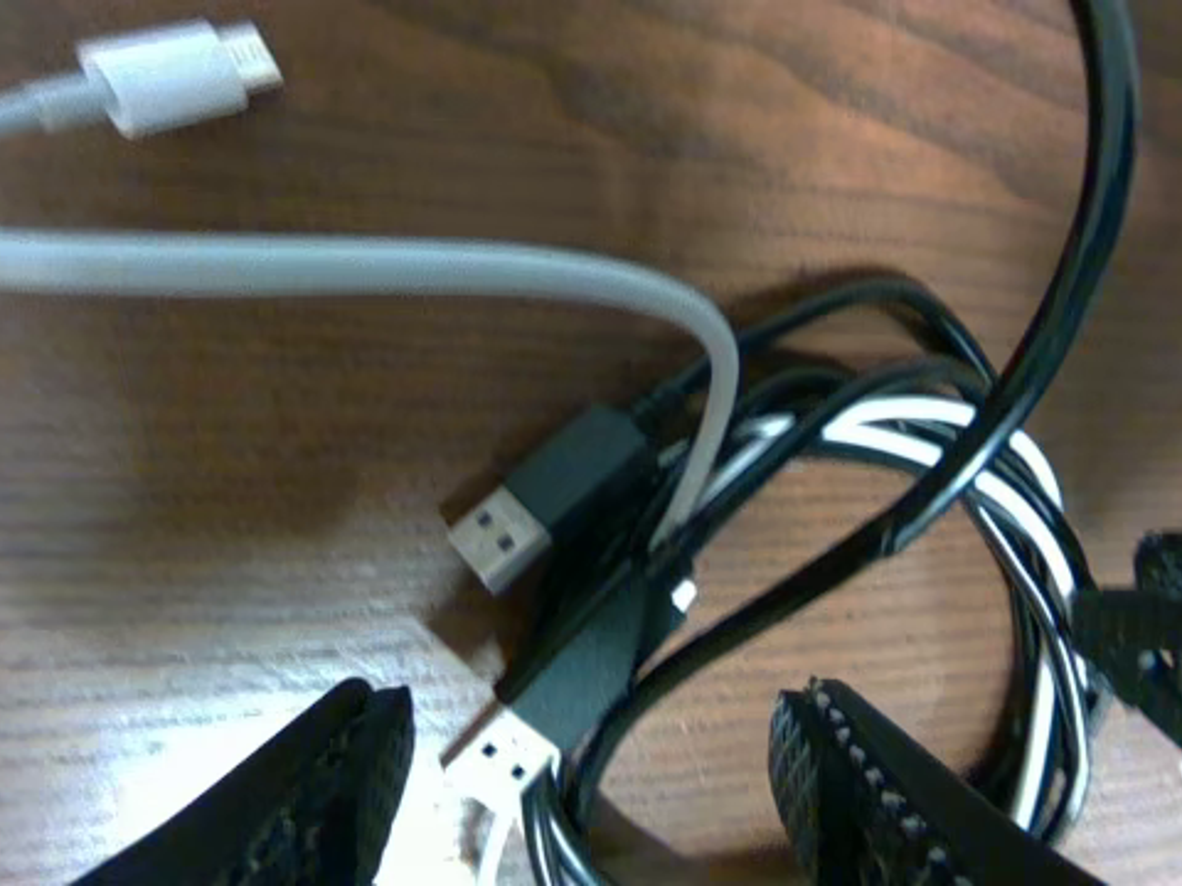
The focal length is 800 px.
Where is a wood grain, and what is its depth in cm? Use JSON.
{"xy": [129, 483], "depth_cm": 11.3}
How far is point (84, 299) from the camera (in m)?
0.11
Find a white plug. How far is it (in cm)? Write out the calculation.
Location: (178, 72)
Endpoints: (107, 90), (270, 52)
Apparent size = √((270 - 107)² + (90 - 52)²) = 167 px
True size ≈ 2.2 cm
Depth = focal length · true size / apparent size = 800 · 2.2 / 167 = 10.5 cm
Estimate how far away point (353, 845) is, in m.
0.09
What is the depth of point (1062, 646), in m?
0.17
